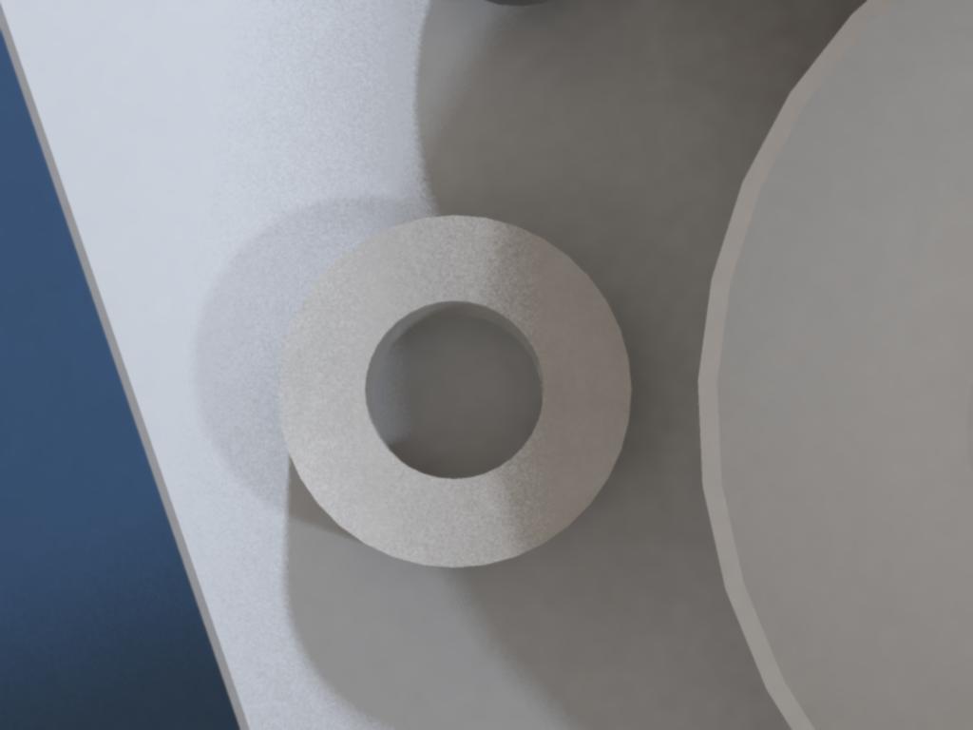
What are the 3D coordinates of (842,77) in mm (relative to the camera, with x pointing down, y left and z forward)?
(-47, -58, 277)

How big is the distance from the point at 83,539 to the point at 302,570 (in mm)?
956

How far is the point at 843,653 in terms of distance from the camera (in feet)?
0.942

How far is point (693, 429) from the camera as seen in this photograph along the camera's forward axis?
1.052ft

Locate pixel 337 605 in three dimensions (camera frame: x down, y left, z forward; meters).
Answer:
(0.045, 0.028, 0.318)

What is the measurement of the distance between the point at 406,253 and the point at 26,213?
3.332ft

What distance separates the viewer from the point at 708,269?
0.324 m

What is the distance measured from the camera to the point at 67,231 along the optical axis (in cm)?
126.1

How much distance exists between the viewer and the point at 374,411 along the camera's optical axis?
0.322 meters

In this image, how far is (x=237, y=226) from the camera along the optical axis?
327 millimetres

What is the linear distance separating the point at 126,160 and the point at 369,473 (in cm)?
8.1

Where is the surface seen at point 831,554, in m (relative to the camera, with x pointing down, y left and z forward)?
(0.033, -0.060, 0.297)

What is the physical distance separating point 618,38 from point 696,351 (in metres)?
0.063

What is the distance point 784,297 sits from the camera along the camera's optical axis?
291mm

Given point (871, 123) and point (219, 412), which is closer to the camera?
point (871, 123)

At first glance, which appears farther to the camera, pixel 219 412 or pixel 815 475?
pixel 219 412

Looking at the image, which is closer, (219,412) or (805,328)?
(805,328)

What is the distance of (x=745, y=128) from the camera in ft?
1.072

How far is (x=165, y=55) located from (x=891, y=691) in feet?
0.591

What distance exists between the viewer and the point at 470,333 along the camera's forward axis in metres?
0.323
